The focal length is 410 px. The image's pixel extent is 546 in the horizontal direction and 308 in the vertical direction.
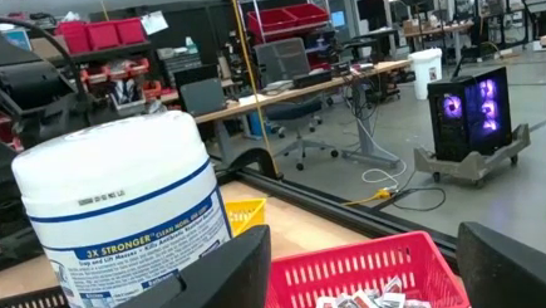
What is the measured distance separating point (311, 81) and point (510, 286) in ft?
7.737

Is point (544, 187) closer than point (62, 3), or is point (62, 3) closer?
point (544, 187)

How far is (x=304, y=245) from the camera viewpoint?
49.6cm

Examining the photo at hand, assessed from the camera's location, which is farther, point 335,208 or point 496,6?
point 496,6

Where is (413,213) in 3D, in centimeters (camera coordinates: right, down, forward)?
(74.3, 31.1, 205.6)

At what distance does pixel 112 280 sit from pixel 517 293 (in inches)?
6.67

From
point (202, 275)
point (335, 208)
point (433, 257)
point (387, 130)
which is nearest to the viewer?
point (202, 275)

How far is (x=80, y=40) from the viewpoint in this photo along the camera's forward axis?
6.226ft

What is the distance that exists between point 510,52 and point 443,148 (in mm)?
3013

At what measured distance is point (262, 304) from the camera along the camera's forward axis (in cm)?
9.7

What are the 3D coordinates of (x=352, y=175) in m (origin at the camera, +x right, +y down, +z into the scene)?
(0.556, 0.149, 2.781)

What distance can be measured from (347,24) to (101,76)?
3.273m

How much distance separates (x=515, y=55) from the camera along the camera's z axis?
4.472 meters

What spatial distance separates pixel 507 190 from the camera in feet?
6.649

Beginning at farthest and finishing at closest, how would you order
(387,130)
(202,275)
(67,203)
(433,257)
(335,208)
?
(387,130) > (335,208) > (433,257) > (67,203) > (202,275)

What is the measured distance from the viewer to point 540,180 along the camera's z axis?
203.5cm

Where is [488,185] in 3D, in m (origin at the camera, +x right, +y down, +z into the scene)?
(1.207, 0.174, 2.131)

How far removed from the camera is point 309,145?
131.39 inches

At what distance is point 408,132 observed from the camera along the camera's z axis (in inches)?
131.35

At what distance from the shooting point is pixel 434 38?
15.134 feet

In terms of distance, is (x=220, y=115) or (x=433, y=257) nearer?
(x=433, y=257)

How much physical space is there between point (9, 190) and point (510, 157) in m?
2.484

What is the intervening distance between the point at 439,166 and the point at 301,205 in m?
1.914
